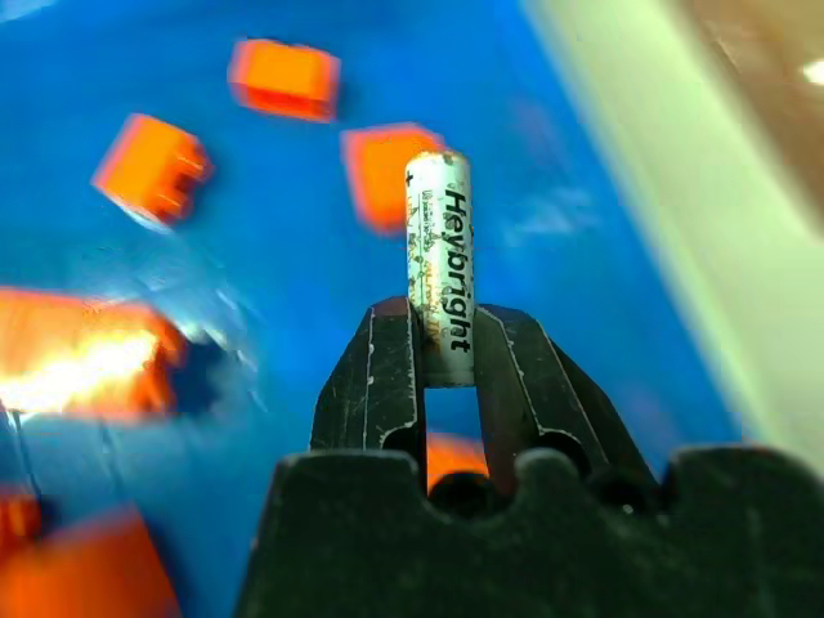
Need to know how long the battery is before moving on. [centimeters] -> 4.9 centimeters
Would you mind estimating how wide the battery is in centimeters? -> 1.3 centimeters
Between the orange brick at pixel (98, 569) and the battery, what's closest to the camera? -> the battery
